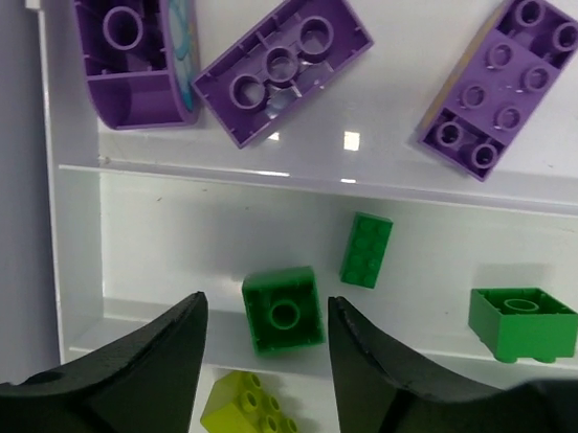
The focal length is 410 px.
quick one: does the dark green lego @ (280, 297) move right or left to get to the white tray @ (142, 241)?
Left

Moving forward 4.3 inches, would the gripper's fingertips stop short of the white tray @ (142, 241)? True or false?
False

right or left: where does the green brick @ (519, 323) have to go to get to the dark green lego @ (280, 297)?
Left

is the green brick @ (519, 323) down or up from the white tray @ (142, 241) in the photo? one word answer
Down

